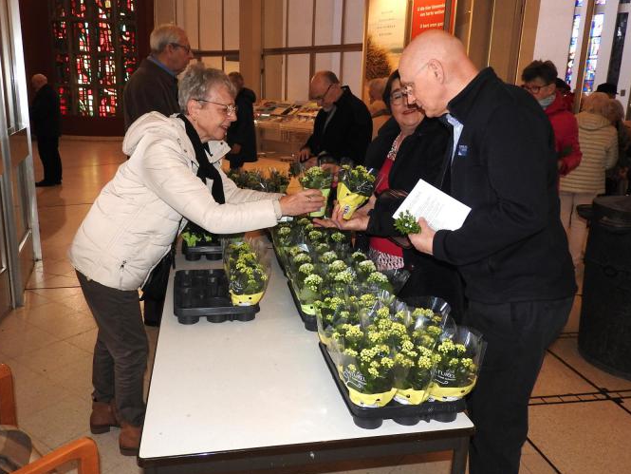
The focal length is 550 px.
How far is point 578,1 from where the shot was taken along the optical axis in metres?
6.88

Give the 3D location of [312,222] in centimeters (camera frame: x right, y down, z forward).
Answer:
(-1, -7, 265)

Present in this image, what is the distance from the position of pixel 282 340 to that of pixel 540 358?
2.67 ft

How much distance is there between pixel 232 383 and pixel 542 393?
6.96ft

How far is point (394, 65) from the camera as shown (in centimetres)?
890

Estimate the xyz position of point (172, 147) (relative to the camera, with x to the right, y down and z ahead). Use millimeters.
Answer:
(-496, -309, 1883)

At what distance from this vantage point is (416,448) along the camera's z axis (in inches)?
56.6

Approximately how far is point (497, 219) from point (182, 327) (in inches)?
43.8

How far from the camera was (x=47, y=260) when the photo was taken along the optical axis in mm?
4998

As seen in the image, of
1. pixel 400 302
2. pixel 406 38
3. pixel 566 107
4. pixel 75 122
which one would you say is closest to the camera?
pixel 400 302

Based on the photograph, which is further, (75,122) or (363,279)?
(75,122)

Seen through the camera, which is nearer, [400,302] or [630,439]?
[400,302]

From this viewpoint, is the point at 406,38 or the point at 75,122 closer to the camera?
the point at 406,38

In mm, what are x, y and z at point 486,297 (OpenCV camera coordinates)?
(508, 180, 1648)

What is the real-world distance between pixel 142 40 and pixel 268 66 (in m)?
4.40

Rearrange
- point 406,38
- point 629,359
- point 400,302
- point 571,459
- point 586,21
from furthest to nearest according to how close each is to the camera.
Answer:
point 406,38
point 586,21
point 629,359
point 571,459
point 400,302

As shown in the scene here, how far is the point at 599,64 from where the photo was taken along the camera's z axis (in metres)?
16.8

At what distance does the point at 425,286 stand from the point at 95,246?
133 centimetres

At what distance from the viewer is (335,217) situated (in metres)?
2.26

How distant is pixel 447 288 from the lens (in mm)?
2327

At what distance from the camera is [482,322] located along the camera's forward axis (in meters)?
1.70

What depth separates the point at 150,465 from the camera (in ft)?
4.25

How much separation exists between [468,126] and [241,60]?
12.0m
